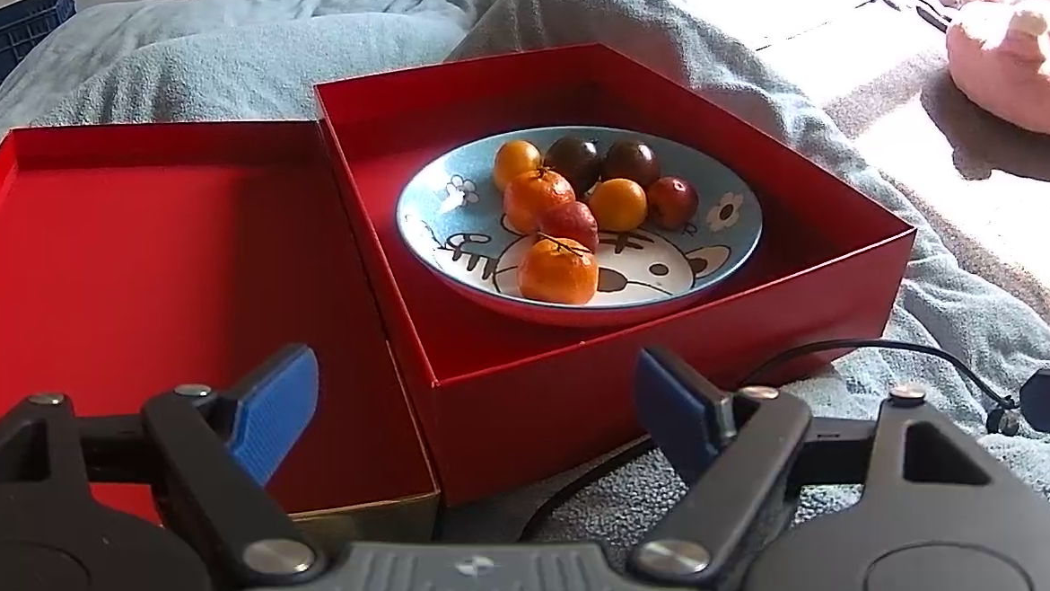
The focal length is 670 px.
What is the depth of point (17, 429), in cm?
7.8
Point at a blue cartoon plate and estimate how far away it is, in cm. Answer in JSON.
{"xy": [656, 271], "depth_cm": 35.5}
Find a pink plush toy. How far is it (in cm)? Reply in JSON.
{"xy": [1019, 65], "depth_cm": 60.8}
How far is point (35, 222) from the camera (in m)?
0.38
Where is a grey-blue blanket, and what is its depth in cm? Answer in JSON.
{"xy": [247, 52], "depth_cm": 56.3}
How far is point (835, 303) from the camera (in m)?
0.27
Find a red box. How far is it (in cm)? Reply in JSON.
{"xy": [511, 401], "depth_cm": 22.1}
